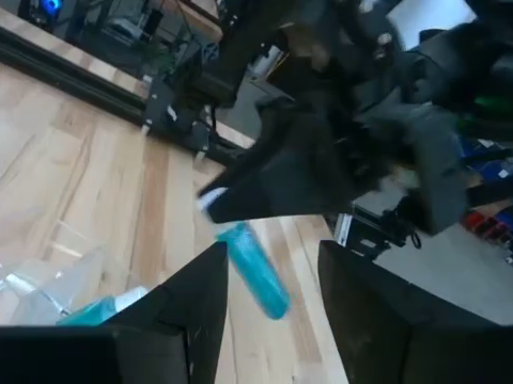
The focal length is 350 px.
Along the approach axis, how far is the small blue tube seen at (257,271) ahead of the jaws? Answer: 8.5 cm
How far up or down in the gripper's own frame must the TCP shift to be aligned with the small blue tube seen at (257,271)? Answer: 6.0 cm down
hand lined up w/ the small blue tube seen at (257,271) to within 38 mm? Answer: no
